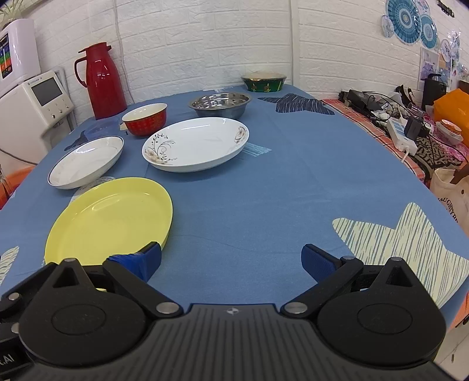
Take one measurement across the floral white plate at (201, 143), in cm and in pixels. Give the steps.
True span ~ 17.5 cm
Edges: (142, 155), (248, 134)
Apparent span = sqrt((248 - 142)**2 + (155 - 134)**2) = 108 px
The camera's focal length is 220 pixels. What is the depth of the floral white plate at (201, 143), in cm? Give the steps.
Distance from the camera = focal length * true span / apparent span = 220 * 17.5 / 108 = 35.6 cm
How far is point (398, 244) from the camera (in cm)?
18.7
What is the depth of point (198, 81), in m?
0.772
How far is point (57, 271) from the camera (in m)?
0.064
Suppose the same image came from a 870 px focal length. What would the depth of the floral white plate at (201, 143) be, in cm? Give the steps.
Distance from the camera = focal length * true span / apparent span = 870 * 17.5 / 108 = 141.0 cm
